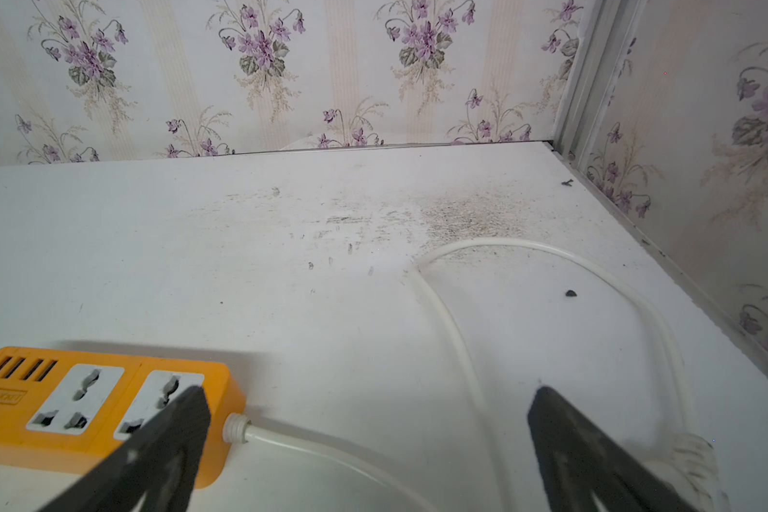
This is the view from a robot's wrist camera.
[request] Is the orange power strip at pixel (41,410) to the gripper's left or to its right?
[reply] Left.
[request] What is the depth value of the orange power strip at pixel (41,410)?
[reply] 17.5cm.
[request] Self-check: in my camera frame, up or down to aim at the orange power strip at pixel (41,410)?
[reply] Down.
